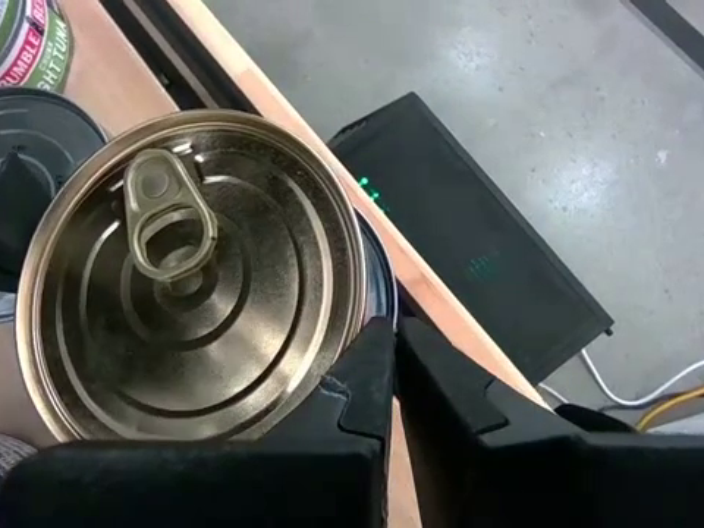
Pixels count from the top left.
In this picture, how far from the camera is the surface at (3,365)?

Relative to the camera, the surface at (3,365) sits at a depth of 18.0 centimeters.

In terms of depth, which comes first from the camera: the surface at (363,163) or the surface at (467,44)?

Between the surface at (363,163) and the surface at (467,44), the one more in the foreground is the surface at (363,163).

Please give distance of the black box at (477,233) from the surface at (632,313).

Going straight from the black box at (477,233) to the surface at (632,313) covers 55.8 centimeters.

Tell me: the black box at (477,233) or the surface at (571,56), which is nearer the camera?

Comparing the black box at (477,233) and the surface at (571,56), the smaller distance from the camera belongs to the black box at (477,233).

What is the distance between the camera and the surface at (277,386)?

The camera sees the surface at (277,386) at a depth of 10.7 centimeters.

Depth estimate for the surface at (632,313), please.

The distance between the camera and the surface at (632,313) comes out to 96.7 centimeters.

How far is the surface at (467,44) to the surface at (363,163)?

The direct distance between the surface at (467,44) and the surface at (363,163) works out to 62.3 centimeters.

